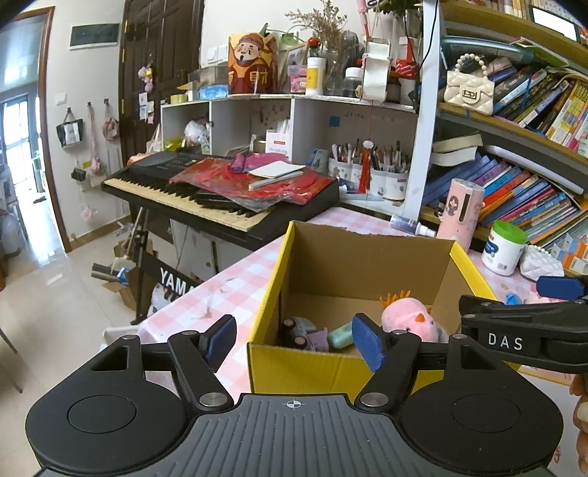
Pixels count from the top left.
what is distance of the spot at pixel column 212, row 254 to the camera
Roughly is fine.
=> 125 cm
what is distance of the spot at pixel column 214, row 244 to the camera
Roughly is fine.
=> 122 cm
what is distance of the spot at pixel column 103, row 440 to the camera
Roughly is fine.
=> 4 cm
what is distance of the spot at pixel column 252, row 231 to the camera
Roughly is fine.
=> 56 cm
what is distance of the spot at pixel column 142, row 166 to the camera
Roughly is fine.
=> 97 cm
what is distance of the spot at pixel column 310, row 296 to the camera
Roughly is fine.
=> 40 cm
